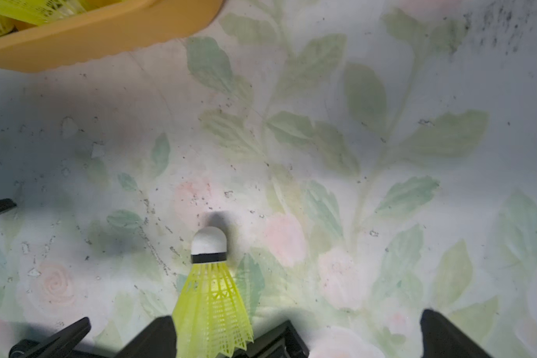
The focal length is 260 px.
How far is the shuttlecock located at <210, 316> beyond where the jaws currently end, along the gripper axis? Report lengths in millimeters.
60 mm.

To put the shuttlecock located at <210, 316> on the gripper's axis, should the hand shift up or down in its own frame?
You'd move down.

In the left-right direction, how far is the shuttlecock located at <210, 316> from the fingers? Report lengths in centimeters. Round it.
About 6 cm left, I think.

